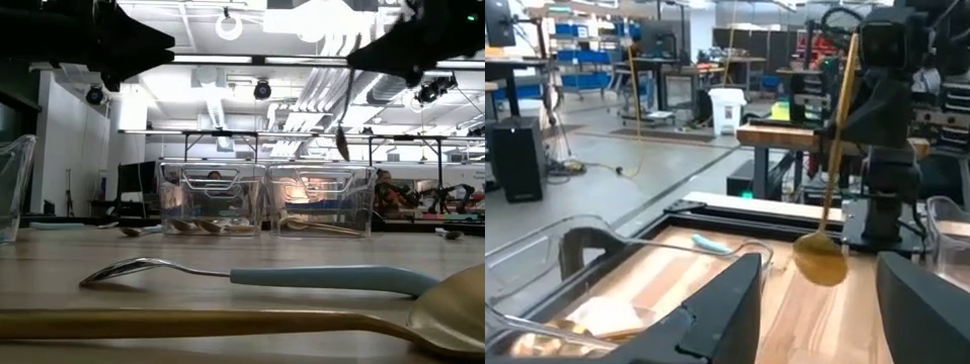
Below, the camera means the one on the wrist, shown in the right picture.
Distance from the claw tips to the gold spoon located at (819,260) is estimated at 25.2 cm.
